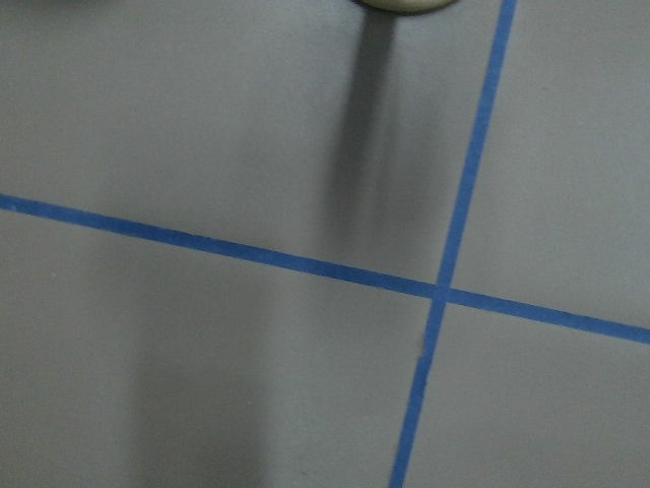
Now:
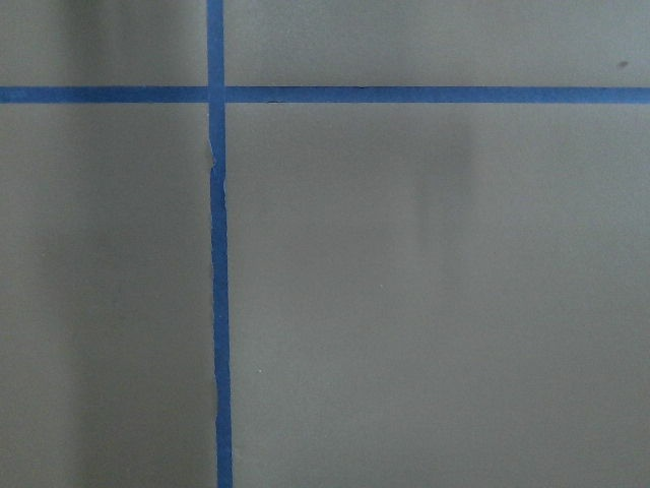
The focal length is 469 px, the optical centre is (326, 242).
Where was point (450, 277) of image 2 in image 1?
out of view
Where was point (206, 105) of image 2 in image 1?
[430, 301]
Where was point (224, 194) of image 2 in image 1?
[426, 383]
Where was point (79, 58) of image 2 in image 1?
[328, 236]
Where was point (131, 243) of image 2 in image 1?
[331, 408]
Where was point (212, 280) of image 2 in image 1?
[395, 457]
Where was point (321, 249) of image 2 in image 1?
[500, 450]
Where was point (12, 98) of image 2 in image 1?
[260, 258]
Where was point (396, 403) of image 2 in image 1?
out of view
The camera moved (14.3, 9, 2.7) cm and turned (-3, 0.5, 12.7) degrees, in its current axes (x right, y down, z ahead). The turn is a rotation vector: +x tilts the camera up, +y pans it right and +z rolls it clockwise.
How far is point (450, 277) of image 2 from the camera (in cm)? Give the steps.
Same point in image 1: out of view, so can't triangulate
Estimated depth ~ 30.0 cm
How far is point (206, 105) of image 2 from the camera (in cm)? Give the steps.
Same point in image 1: (430, 301)
Lens distortion: small
Corrected for the turn = (430, 301) rotated by (3, -0.5, -12.7) degrees = (433, 253)
Shift in x = 433 - 206 = 227 px
Pixels from centre = 433 - 326 = 107 px
Depth = (focal length * move right - pixels from centre * move ahead) / shift = (469 * 14.3 - 107 * 2.7) / 227 = (6706.7 - 288.9) / 227 = 6417.8 / 227 = 28.3 cm
